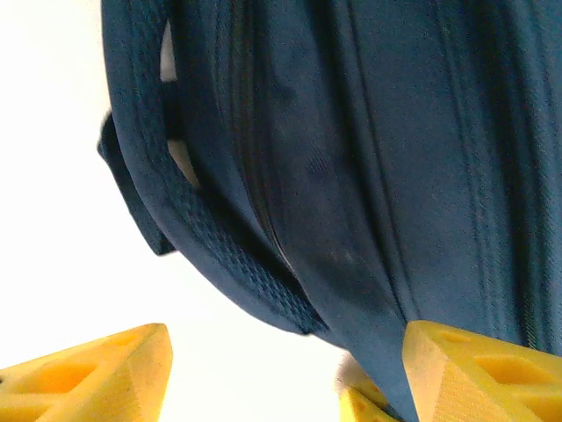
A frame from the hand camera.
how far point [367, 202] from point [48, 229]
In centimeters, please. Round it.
14 cm or so.
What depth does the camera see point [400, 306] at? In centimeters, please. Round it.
Approximately 15 cm.
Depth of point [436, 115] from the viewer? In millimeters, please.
About 139 mm.
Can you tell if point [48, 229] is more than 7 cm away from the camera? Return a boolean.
True
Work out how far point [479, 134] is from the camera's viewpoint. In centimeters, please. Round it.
Depth: 14 cm.
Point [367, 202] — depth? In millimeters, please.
Roughly 146 mm.
